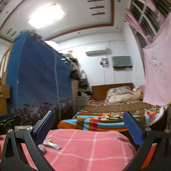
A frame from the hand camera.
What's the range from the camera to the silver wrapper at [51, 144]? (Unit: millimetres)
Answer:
about 224 millimetres
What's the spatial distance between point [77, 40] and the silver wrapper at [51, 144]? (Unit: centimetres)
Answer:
about 364.5 centimetres
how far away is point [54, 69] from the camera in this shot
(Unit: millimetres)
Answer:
about 1391 millimetres
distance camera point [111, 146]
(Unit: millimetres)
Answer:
about 208 millimetres
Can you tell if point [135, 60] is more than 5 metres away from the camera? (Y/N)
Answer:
N
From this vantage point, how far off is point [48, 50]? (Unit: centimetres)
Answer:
about 123.1 centimetres
